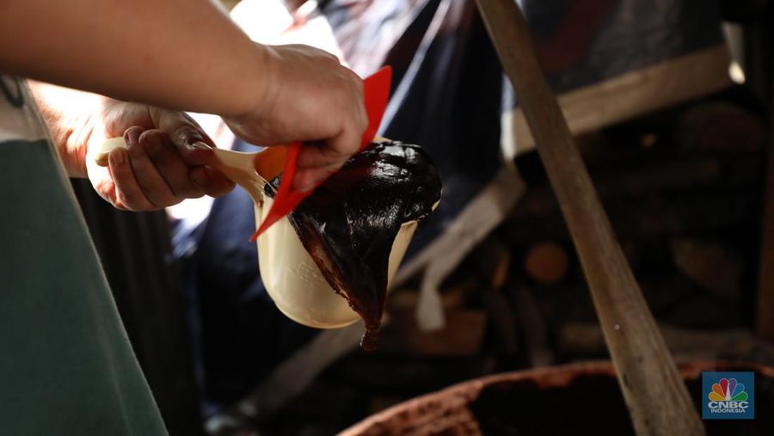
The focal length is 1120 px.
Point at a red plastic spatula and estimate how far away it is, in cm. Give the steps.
Position in the image: (288, 175)
Edge pixels: (250, 240), (391, 68)
Span in the image = sqrt((391 - 250)**2 + (240 - 68)**2) = 222 px
Physical span ~ 16.2 cm
Depth = focal length * physical span / span in the image = 1120 * 16.2 / 222 = 81.7 cm
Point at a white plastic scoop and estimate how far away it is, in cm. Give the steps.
Position in the image: (285, 242)
Edge pixels: (123, 139), (358, 317)
Span in the image = sqrt((358 - 123)**2 + (317 - 139)**2) = 295 px
Physical span ~ 25.2 cm
Depth = focal length * physical span / span in the image = 1120 * 25.2 / 295 = 95.7 cm
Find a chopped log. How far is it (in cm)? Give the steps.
Position in the image: (709, 266)
Edge pixels: (669, 241), (740, 286)
Span in the image = sqrt((740 - 669)**2 + (286 - 241)**2) = 84 px
Physical span ~ 14.6 cm
Depth = focal length * physical span / span in the image = 1120 * 14.6 / 84 = 194.7 cm
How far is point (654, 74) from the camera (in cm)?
174.7
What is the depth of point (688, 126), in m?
1.894
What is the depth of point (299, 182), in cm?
81.0
